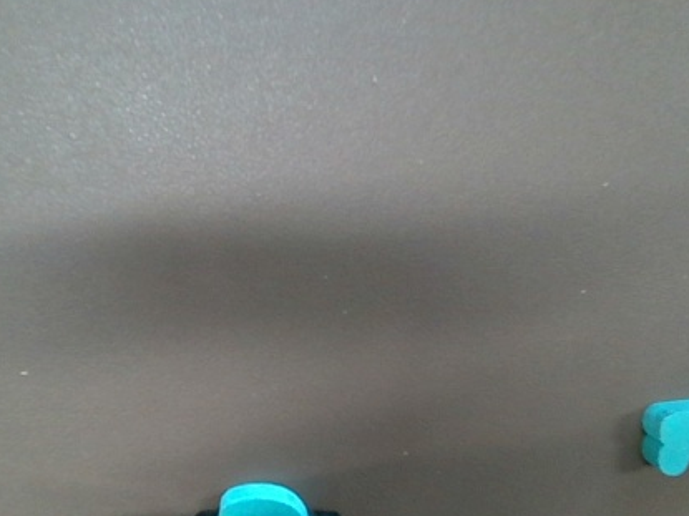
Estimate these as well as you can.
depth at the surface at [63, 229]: 0.139 m
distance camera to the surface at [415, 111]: 0.149 m
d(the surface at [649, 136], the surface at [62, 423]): 0.153 m
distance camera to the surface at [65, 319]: 0.141 m
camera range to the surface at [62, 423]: 0.143 m
